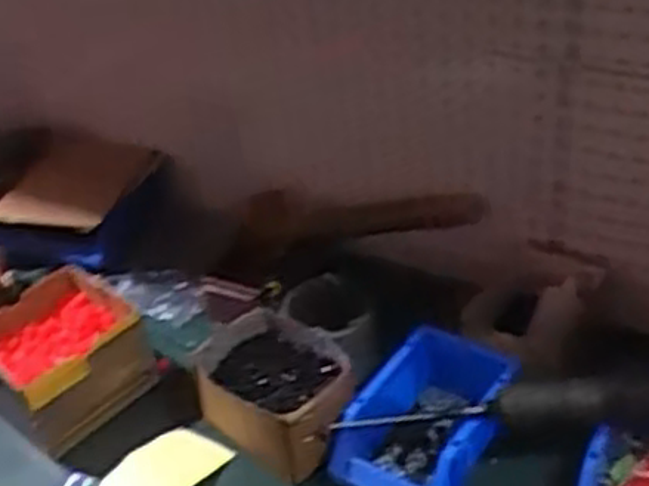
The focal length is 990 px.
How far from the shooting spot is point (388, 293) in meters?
1.037

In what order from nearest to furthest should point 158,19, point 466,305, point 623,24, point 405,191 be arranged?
point 623,24 → point 466,305 → point 405,191 → point 158,19

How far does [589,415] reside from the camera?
0.879 meters

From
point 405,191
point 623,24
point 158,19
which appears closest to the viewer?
point 623,24

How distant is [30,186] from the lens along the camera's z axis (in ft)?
4.194

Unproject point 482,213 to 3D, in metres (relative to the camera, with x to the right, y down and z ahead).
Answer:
(0.174, -0.032, 1.082)

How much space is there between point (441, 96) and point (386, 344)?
0.270m

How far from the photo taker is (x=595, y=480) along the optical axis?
904 mm

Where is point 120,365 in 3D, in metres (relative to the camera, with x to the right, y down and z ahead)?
(-0.217, 0.131, 1.050)

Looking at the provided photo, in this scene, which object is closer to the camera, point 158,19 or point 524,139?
point 524,139

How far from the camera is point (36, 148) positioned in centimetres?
130.0

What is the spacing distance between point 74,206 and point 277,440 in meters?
0.474

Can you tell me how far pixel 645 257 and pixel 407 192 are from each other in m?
0.269

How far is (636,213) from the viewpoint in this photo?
98.0 cm

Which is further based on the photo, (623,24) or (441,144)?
(441,144)

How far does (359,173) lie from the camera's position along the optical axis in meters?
1.131

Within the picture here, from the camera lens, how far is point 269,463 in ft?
3.143

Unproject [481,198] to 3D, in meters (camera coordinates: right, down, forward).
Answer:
(0.171, -0.048, 1.078)

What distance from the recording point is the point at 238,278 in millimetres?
1153

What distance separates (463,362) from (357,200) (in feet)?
0.865

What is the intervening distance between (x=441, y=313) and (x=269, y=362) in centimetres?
18.2

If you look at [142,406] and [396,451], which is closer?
[396,451]

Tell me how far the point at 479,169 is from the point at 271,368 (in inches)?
12.22
